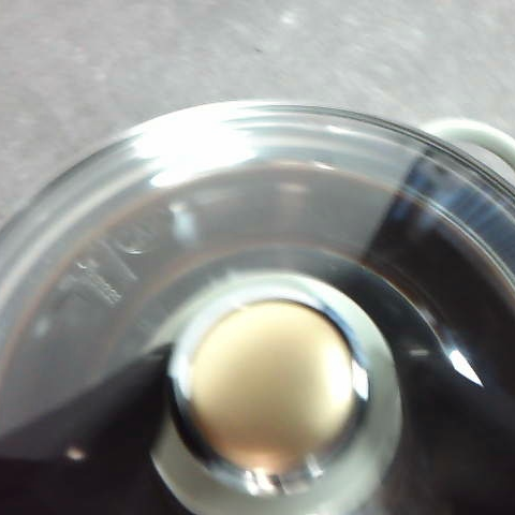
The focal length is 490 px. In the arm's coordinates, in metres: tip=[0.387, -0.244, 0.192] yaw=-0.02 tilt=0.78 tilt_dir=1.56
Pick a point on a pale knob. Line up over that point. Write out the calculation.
Pale knob: at (270, 387)
Where the gripper would land: (287, 356)
Gap right in the picture ≈ -0.004 m
Gap up in the picture ≈ -0.011 m
Picture right, in the arm's axes = (cos(yaw), sin(yaw)) = (cos(-0.02), sin(-0.02)) = (1.000, -0.020)
Picture up, in the arm's axes = (-sin(yaw), cos(yaw)) = (0.020, 1.000)
Move = gap right × picture right + gap up × picture up = -0.004 × (1.000, -0.020) + (-0.011) × (0.020, 1.000) = (-0.004, -0.011) m
Target = tip + move = (0.387, -0.244) + (-0.004, -0.011) = (0.383, -0.255) m
Distance to move = √((-0.004)² + (-0.011)²) = 0.012 m
Already lined up (within 0.02 m)? 0.012 < 0.02, so yes
